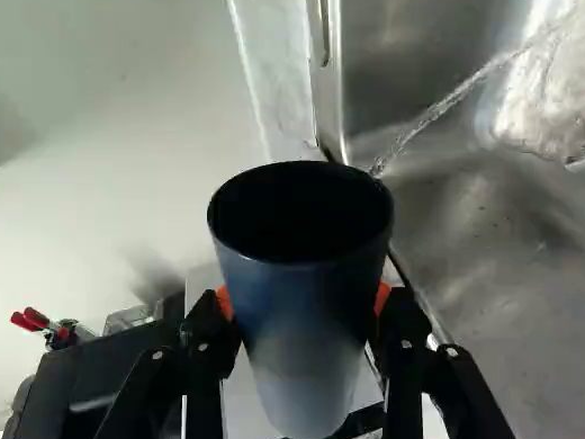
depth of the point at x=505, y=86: 30.3 cm
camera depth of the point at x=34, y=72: 36.7 cm
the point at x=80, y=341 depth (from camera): 57.8 cm
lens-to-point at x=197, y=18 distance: 37.1 cm
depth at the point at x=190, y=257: 65.4 cm
